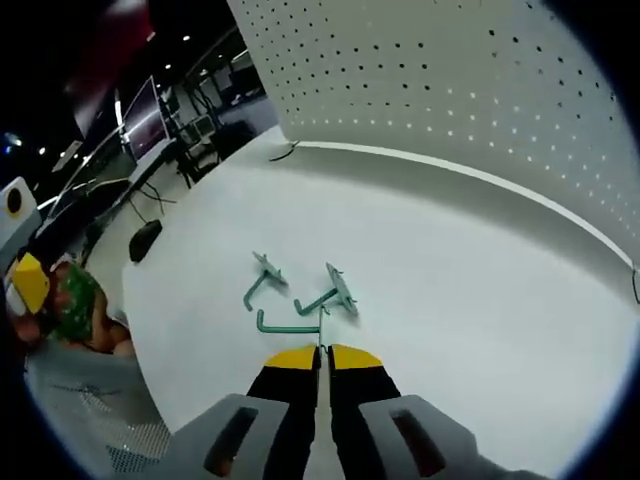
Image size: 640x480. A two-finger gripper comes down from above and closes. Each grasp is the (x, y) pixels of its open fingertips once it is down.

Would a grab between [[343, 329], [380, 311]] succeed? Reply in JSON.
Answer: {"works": false, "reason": "misses"}

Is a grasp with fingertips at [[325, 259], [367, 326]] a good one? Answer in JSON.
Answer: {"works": true}

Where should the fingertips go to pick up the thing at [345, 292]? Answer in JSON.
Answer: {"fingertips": [[324, 301], [359, 280]]}

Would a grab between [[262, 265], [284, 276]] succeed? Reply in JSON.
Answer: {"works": false, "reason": "too_narrow"}

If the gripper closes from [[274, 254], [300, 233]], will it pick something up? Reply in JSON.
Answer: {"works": false, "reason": "misses"}

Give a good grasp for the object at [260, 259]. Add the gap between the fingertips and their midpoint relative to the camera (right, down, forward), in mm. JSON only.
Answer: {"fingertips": [[260, 281], [285, 259]], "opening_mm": 30, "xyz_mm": [-45, 22, 185]}

